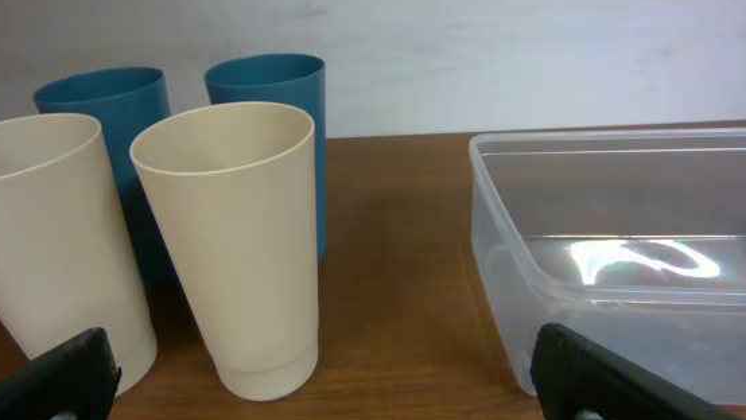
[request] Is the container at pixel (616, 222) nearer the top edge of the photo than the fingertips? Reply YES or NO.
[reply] YES.
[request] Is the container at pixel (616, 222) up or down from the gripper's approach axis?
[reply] The gripper should go down.
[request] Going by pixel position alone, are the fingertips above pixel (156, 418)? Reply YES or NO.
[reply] YES.
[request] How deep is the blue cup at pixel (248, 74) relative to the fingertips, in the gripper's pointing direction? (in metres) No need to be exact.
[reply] Roughly 0.28 metres ahead of the tips.
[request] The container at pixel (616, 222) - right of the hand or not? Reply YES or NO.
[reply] YES
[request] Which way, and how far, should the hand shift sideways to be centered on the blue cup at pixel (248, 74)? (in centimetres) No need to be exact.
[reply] It comes to 6 centimetres to the left.
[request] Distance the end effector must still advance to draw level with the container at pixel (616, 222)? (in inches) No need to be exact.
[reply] Looks like 10 inches.
